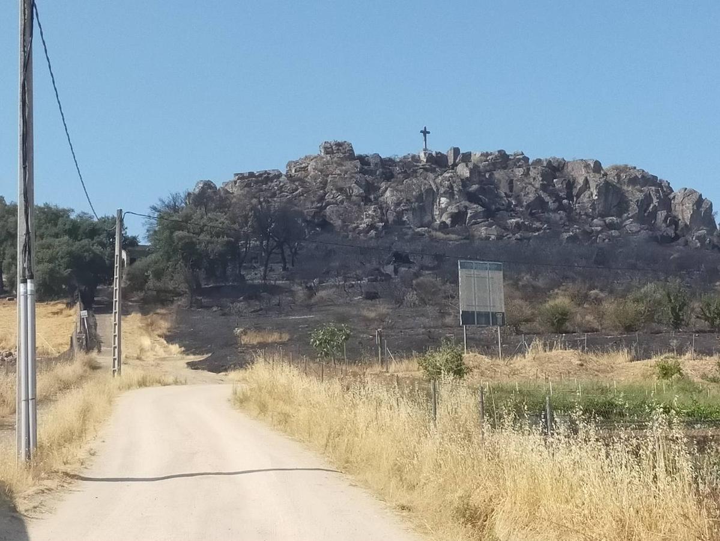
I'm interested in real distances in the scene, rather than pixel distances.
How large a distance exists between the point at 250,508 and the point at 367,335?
1585 inches

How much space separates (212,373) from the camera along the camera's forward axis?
41594 mm

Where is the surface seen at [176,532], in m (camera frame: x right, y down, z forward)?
(-1.84, 2.63, 8.29)

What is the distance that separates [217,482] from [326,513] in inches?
99.6

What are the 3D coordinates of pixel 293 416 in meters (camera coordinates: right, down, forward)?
(-1.44, 3.17, 17.89)

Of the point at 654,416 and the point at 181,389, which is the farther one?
the point at 181,389

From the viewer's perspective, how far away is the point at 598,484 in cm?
781

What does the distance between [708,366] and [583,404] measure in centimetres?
1849

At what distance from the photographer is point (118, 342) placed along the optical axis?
34.8 m

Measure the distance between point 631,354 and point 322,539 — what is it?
3264cm

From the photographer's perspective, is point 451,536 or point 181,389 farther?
point 181,389

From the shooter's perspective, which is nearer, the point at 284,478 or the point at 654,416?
the point at 654,416

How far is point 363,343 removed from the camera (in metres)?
46.3

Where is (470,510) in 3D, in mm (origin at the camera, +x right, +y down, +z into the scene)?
(1151, 2500, 8609)

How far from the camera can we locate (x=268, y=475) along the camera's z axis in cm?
1180

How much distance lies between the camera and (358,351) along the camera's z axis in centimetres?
4431

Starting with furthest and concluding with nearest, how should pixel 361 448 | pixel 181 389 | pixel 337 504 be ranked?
pixel 181 389 → pixel 361 448 → pixel 337 504

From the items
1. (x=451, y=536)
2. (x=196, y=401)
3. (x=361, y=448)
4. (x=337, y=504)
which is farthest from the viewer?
(x=196, y=401)

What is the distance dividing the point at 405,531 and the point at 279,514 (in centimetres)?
152

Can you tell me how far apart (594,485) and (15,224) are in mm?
67368

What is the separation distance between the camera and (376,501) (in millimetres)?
10109

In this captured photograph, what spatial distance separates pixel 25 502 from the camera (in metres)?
9.44

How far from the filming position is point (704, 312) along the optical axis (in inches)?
1996
